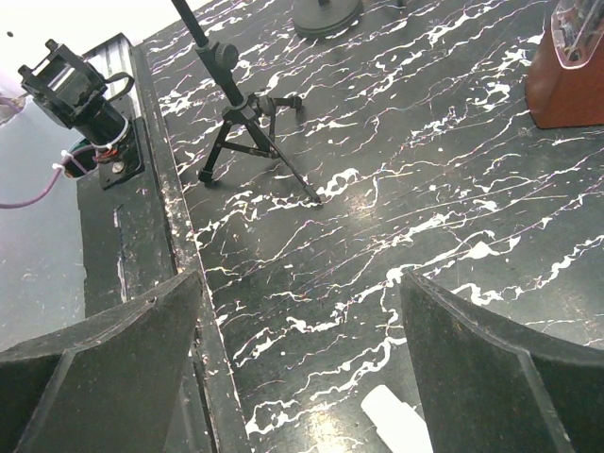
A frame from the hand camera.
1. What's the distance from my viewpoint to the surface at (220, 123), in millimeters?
Roughly 524mm
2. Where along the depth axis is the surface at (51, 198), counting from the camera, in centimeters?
Roughly 56.4cm
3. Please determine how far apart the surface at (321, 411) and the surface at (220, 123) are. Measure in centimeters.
Roughly 39.6cm
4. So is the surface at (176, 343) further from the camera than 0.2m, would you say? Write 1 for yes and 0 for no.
0
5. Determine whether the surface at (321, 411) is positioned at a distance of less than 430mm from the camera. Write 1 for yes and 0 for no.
1
